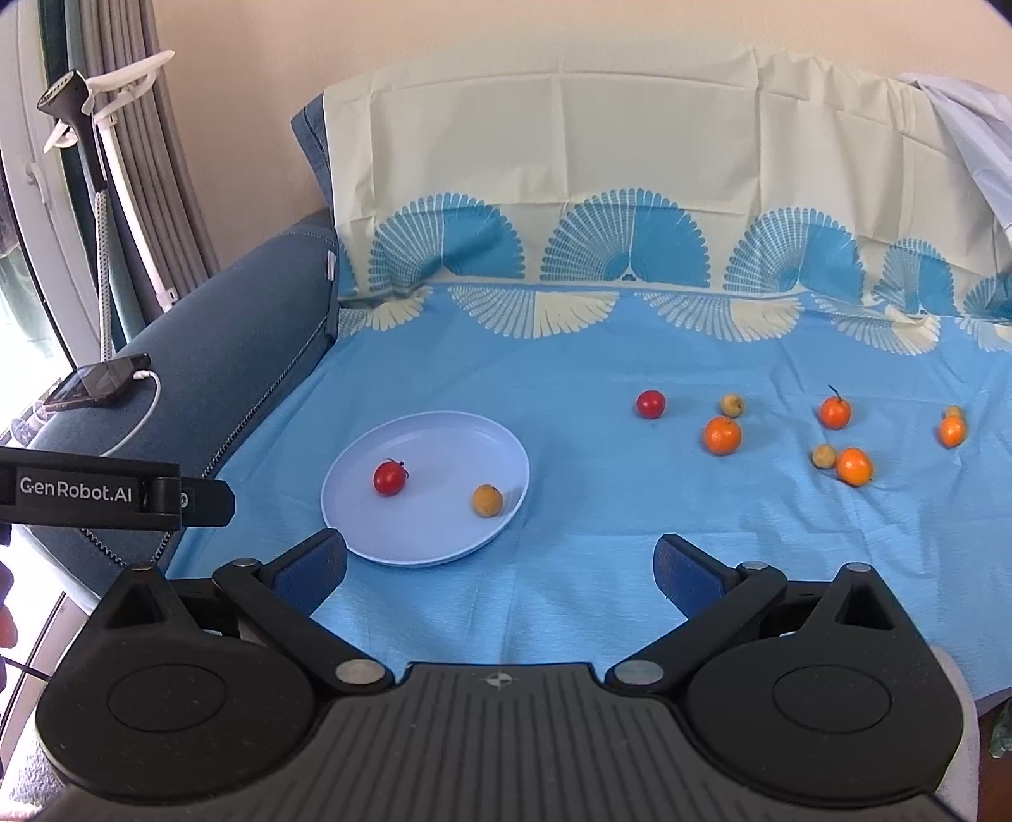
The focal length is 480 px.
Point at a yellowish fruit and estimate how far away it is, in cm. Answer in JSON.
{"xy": [486, 501], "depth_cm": 40.4}
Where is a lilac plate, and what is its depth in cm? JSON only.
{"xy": [451, 452], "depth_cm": 47.6}
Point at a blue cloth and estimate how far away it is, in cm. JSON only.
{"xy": [563, 586], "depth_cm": 35.0}
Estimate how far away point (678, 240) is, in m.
0.665
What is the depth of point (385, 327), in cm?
70.3
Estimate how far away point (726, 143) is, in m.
0.576
